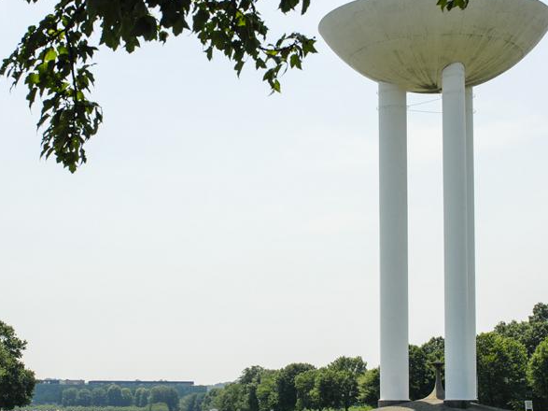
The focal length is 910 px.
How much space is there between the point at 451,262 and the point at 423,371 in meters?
32.9

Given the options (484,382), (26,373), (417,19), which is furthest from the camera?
(26,373)

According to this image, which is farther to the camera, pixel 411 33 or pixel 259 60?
pixel 411 33

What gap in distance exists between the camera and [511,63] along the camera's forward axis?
40.0 meters

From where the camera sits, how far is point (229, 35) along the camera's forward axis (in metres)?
7.81

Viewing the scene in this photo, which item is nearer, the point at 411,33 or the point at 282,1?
the point at 282,1

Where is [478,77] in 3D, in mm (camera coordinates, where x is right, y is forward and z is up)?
(9215, 41113, 5743)

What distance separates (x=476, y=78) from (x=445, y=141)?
4743 mm

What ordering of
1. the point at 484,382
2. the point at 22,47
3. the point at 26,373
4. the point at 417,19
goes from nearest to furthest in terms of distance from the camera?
1. the point at 22,47
2. the point at 417,19
3. the point at 484,382
4. the point at 26,373

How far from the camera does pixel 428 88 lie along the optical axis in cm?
4176

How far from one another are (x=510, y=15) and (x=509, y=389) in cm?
3280

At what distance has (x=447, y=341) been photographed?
37412 millimetres

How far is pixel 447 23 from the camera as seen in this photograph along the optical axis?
36747 millimetres

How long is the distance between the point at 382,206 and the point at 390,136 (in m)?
3.13

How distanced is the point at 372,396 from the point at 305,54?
7183 cm

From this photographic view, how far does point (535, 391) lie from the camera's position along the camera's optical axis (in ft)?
201

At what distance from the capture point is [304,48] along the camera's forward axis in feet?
27.2

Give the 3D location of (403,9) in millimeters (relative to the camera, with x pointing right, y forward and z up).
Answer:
(5237, 36821, 7892)

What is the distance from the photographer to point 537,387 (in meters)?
60.9

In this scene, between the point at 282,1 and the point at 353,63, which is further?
the point at 353,63

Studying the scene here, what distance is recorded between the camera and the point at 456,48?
37872 mm

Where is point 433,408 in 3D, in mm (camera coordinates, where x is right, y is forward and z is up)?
(6394, 36620, -8130)

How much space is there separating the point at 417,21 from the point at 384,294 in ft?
38.1
